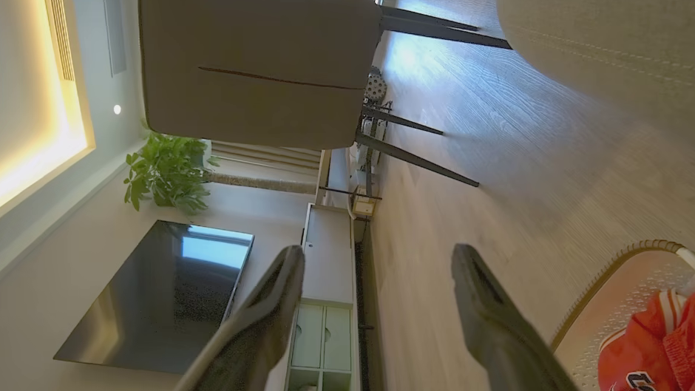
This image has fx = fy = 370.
Operator: distance pixel (318, 255) and pixel (616, 157)
[feet]
Robot: 6.2 feet
Operator: Checking: how far is pixel (457, 364) from pixel (65, 211) (feet)?
Robot: 10.8 feet
Operator: What is the distance between the camera and pixel (65, 211) (feet)?
Robot: 10.0 feet
Operator: Depth estimate for pixel (185, 191), please. [feet]
Robot: 11.0 feet
Operator: Could you estimate how far pixel (29, 23) is from the camera (feet)?
Robot: 8.8 feet
Operator: Which of pixel (616, 157) and pixel (318, 255) is at the greater distance from the camera?
Robot: pixel (318, 255)
Operator: Find the distance between pixel (457, 364) and the camera. [feet]
Robot: 3.3 feet
Operator: Tell me the distance between the camera and pixel (653, 199). [feet]
Robot: 1.6 feet
